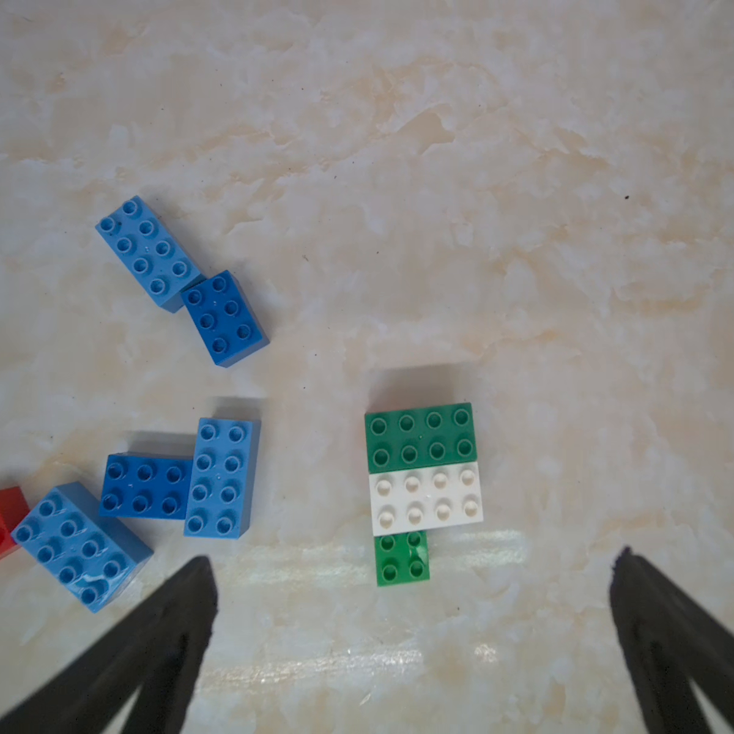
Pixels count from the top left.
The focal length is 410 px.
viewer distance to the white lego brick at (427, 498): 9.3 inches
the dark blue brick at (224, 319) length: 2.0 inches
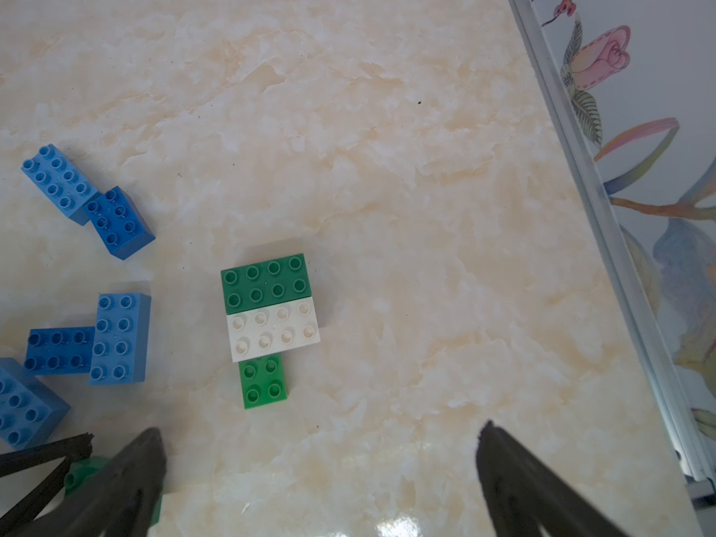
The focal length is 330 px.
viewer distance to the white lego brick at (281, 327): 9.4 inches
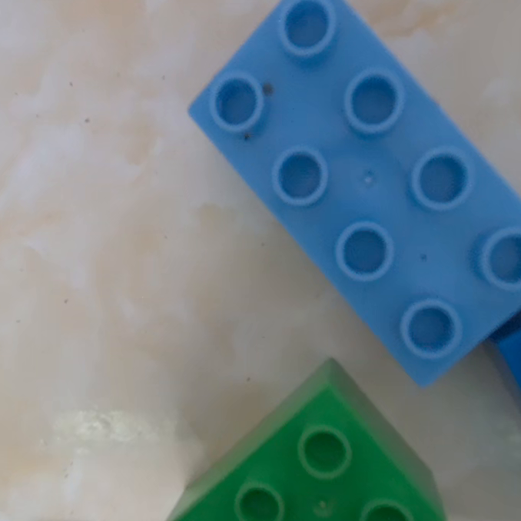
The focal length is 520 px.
viewer distance to the blue brick at (383, 190): 3.5 inches
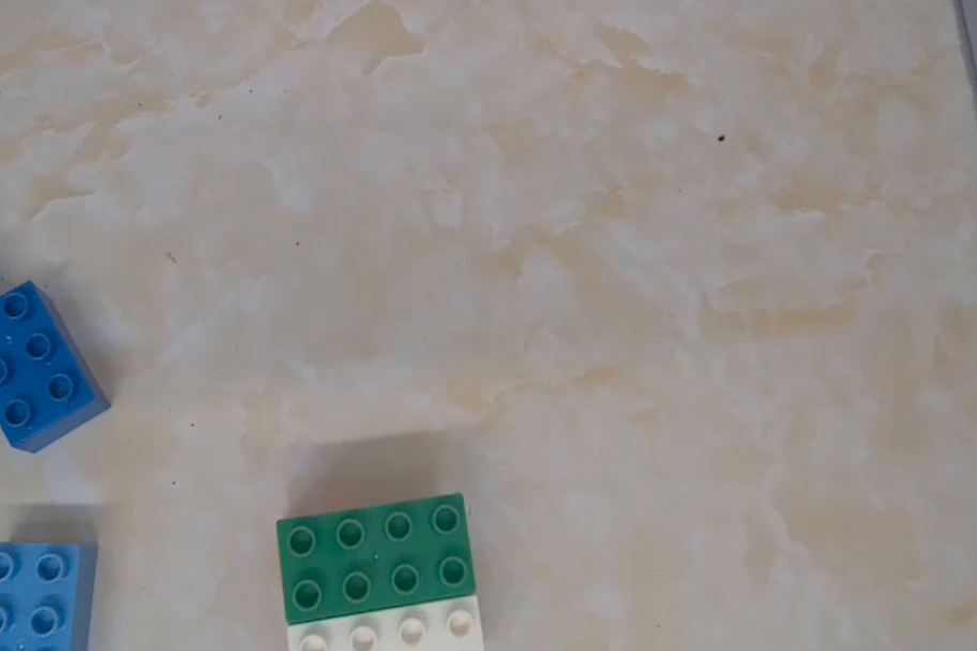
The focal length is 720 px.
viewer distance to the green lego brick at (385, 556): 9.6 inches
